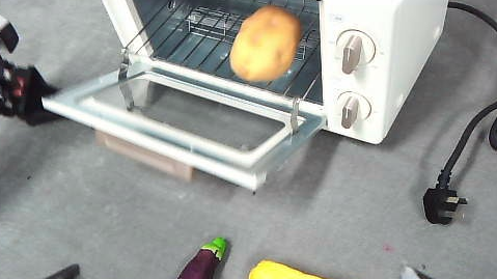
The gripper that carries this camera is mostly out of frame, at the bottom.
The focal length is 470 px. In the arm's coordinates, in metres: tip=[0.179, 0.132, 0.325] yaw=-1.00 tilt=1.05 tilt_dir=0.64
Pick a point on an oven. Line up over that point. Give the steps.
Oven: pixel (390, 0)
Where the gripper would land: below the picture
Gap right in the picture: about 0.110 m
Gap up in the picture: about 0.291 m
Picture right, in the arm's axes = (cos(yaw), sin(yaw)) = (cos(-1.00), sin(-1.00)) = (0.540, -0.841)
Picture up, in the arm's axes = (-sin(yaw), cos(yaw)) = (0.841, 0.540)
Move = gap right * picture right + gap up * picture up = 0.110 * (0.540, -0.841) + 0.291 * (0.841, 0.540) = (0.304, 0.065) m
Goal = tip + move = (0.179, 0.132) + (0.304, 0.065) = (0.483, 0.197) m
Distance to move = sqrt(0.304^2 + 0.065^2) = 0.311 m
Lined up to begin with (within 0.02 m)? 0.311 >= 0.02, so no
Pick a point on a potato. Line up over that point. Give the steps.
Potato: pixel (268, 42)
Where the gripper would land: below the picture
Gap right in the picture: about 0.009 m
Gap up in the picture: about 0.349 m
Picture right, in the arm's axes = (cos(yaw), sin(yaw)) = (cos(-1.00), sin(-1.00)) = (0.540, -0.841)
Picture up, in the arm's axes = (-sin(yaw), cos(yaw)) = (0.841, 0.540)
Move = gap right * picture right + gap up * picture up = 0.009 * (0.540, -0.841) + 0.349 * (0.841, 0.540) = (0.298, 0.181) m
Goal = tip + move = (0.179, 0.132) + (0.298, 0.181) = (0.477, 0.313) m
Distance to move = sqrt(0.298^2 + 0.181^2) = 0.349 m
Lined up to begin with (within 0.02 m)? 0.349 >= 0.02, so no
